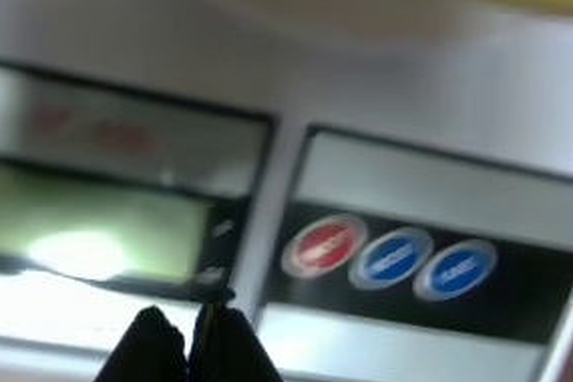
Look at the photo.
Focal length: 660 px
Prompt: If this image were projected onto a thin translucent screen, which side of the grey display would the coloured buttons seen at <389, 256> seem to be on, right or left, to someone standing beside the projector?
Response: Right

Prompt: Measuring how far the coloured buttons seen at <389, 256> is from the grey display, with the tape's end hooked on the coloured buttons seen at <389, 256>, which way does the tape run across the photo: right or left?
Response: Left

